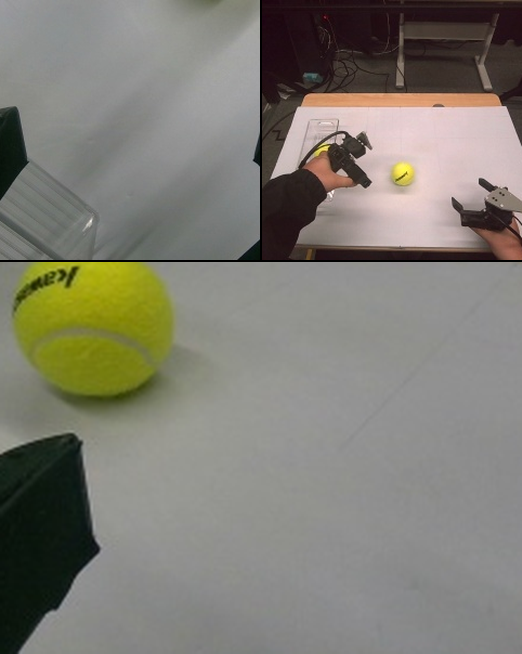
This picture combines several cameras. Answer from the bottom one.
Q1. Where along the depth axis is the loose yellow tennis ball at (91, 320), counting from the camera (millimeters)?
A1. About 202 mm.

Q2. Looking at this photo, what's the depth of pixel (406, 348) (millimeters)?
A2. Depth: 277 mm.

Q3. Which one is farther, camera-wise: pixel (364, 636) or pixel (492, 464)?
A3. The farther one is pixel (492, 464).

Q4. Need the camera-distance difference: pixel (229, 296) minus pixel (255, 541). I need it in millimeters.
A4. Estimated 154 mm.

Q5. From pixel (229, 622), how far is pixel (364, 636) (millimeters)?
A5. They're about 39 mm apart.

Q6. Let me know whether pixel (229, 622) is farther from the camera than 300 mm. (yes/no)
A6. no

Q7. How far is pixel (255, 541) from the loose yellow tennis ball at (91, 320) (millimeters)?
A7. About 106 mm, straight-line.

